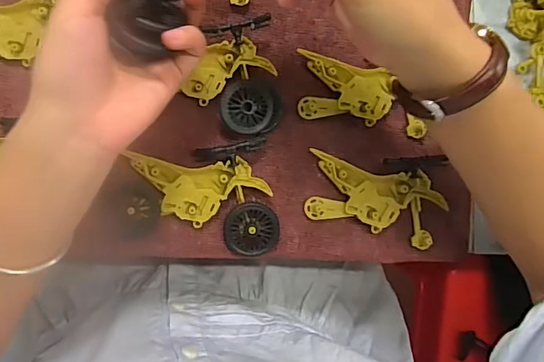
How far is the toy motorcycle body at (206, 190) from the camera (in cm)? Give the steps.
Edge pixels: (123, 154), (272, 197)
Actual span ≈ 10.7 cm
Span in pixels = √((272 - 123)² + (197 - 154)²) = 155 px
Focal length ≈ 470 px
Distance = focal length × actual span / span in pixels = 470 × 10.7 / 155 = 32.4 cm
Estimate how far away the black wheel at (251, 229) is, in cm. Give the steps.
Edge pixels: (222, 229), (280, 229)
Actual span ≈ 4.0 cm
Span in pixels = 280 - 222 = 58 px
Distance = focal length × actual span / span in pixels = 470 × 4.0 / 58 = 32.4 cm
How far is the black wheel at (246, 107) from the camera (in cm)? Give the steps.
Edge pixels: (219, 107), (282, 107)
Actual span ≈ 4.4 cm
Span in pixels = 282 - 219 = 63 px
Distance = focal length × actual span / span in pixels = 470 × 4.4 / 63 = 32.8 cm
